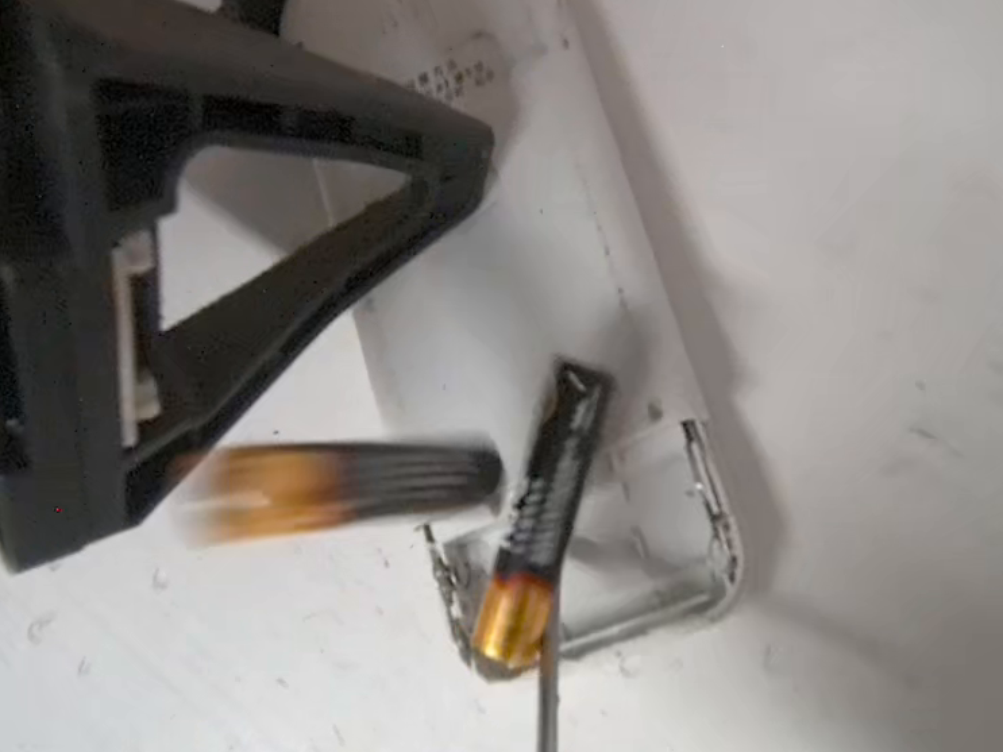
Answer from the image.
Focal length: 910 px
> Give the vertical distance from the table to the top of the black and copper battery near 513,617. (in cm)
2.5 cm
